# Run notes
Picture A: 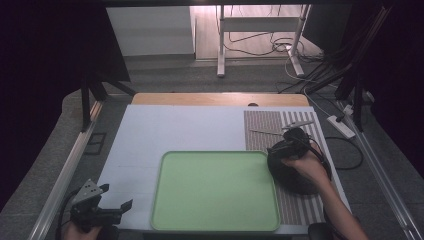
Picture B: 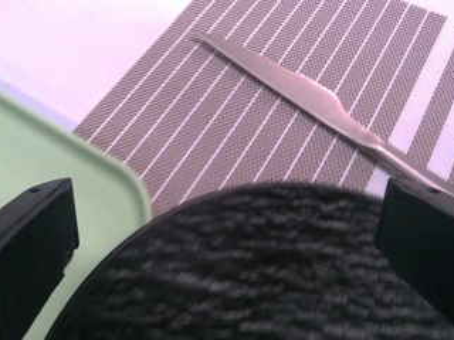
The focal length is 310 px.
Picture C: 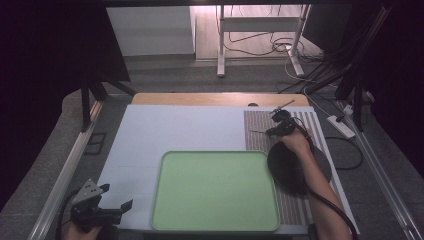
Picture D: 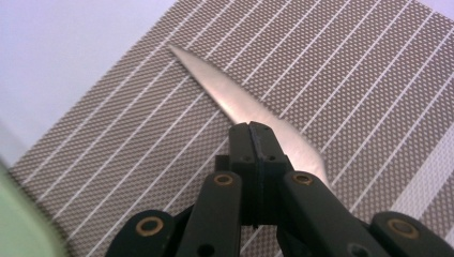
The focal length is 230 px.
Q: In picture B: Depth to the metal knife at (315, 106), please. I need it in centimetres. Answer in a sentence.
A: The distance between the lens and the metal knife at (315, 106) is 18.4 cm.
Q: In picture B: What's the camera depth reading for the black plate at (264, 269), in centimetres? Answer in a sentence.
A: The picture puts the black plate at (264, 269) at a depth of 13.2 cm.
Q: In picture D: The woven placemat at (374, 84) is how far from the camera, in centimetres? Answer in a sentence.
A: Looking through the camera, the woven placemat at (374, 84) is about 11.6 cm away.
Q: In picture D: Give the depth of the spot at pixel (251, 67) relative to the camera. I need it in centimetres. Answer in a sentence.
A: In camera coordinates, the spot at pixel (251, 67) has a depth of 12.2 cm.
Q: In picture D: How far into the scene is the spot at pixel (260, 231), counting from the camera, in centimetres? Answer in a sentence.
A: The camera depth at the spot at pixel (260, 231) is 10.4 cm.
